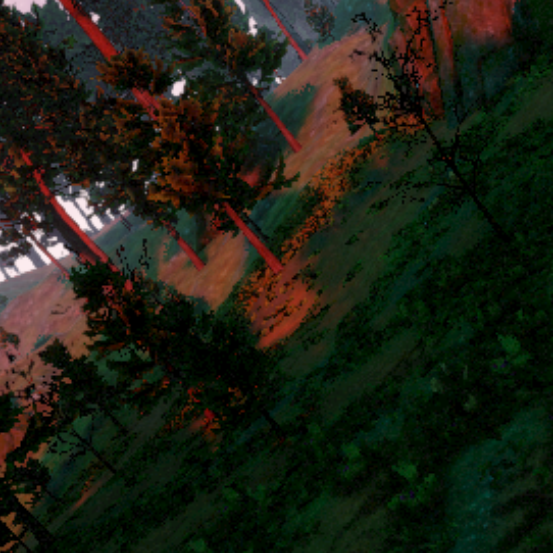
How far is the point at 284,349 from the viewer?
21.9 meters

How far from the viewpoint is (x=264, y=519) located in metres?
10.6

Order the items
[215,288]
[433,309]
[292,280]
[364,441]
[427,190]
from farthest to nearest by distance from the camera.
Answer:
[215,288], [292,280], [427,190], [433,309], [364,441]

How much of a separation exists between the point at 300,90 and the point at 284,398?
4887 cm

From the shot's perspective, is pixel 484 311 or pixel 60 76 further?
pixel 60 76

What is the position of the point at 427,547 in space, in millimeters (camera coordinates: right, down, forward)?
(1642, 2897, 6844)

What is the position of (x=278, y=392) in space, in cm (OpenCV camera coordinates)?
(17, 321, 1822)

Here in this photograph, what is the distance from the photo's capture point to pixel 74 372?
35.2m

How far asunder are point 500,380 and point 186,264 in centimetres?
5421

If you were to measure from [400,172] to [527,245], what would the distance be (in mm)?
16007

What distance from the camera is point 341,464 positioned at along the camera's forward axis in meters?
10.3

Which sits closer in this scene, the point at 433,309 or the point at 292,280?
the point at 433,309

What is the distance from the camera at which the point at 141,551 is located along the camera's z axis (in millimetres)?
14069

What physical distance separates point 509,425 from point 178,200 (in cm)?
2023

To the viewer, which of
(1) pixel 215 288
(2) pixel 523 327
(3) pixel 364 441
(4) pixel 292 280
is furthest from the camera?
(1) pixel 215 288

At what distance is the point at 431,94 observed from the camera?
95.8 ft

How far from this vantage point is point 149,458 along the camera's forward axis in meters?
23.0

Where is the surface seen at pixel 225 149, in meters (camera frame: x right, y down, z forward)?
(-2.01, -5.46, 28.61)

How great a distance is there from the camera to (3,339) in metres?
68.0

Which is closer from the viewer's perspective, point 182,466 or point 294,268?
point 182,466

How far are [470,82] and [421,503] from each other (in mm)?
21125

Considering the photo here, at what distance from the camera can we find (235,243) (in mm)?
50150

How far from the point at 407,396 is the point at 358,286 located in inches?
402
